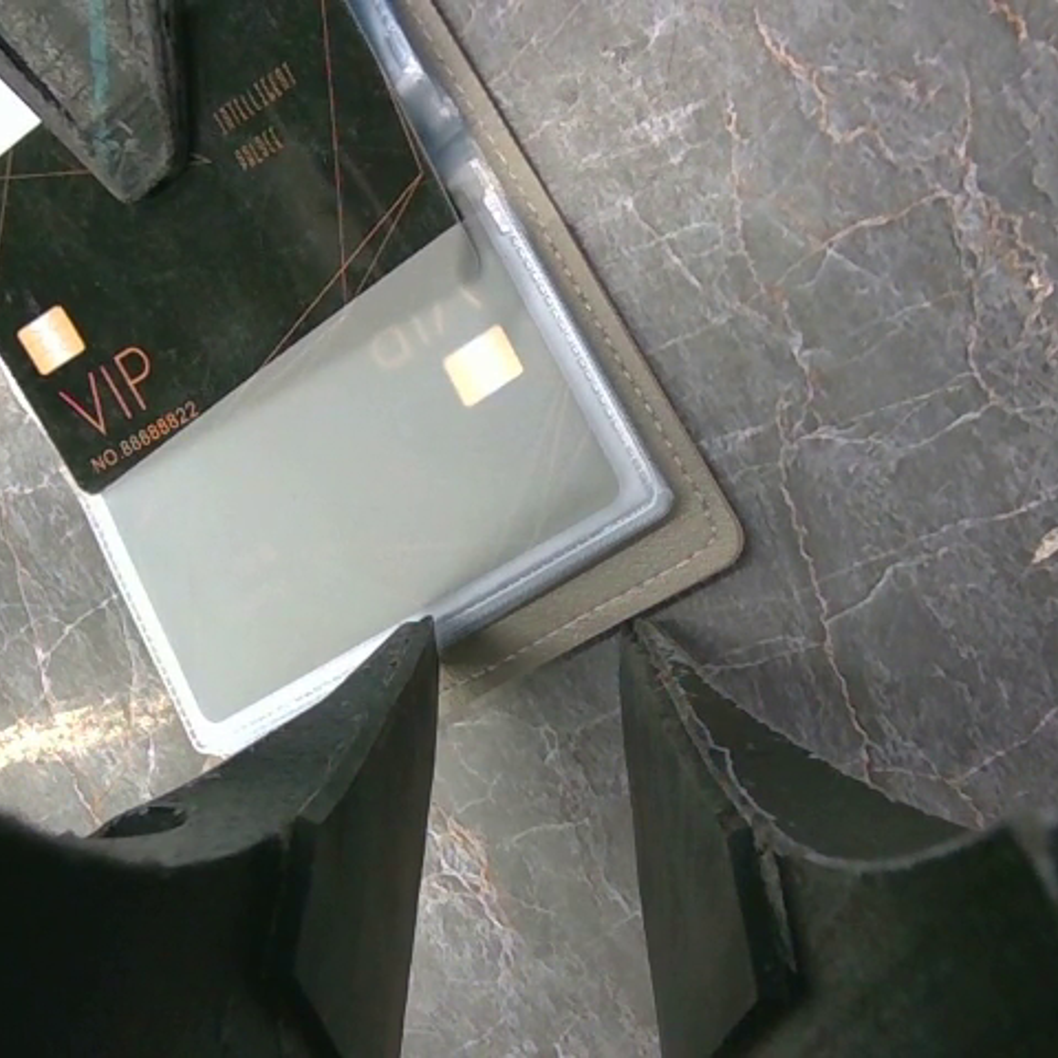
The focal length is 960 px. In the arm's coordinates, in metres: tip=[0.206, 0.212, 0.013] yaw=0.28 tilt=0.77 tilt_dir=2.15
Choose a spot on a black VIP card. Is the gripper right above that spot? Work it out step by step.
Black VIP card: pixel (142, 298)
Spot straight below the gripper: (533, 633)
Gap right in the picture ≈ -0.065 m
Gap up in the picture ≈ 0.053 m
Picture right, in the arm's axes = (cos(yaw), sin(yaw)) = (cos(0.28), sin(0.28)) = (0.961, 0.276)
Picture up, in the arm's axes = (-sin(yaw), cos(yaw)) = (-0.276, 0.961)
Move = gap right · picture right + gap up · picture up = -0.065 · (0.961, 0.276) + 0.053 · (-0.276, 0.961) = (-0.077, 0.033) m
Goal = tip + move = (0.206, 0.212) + (-0.077, 0.033) = (0.129, 0.245) m
Distance to move = √((-0.077)² + 0.033²) = 0.084 m
Lined up (within 0.02 m)? 0.084 ≥ 0.02, so no
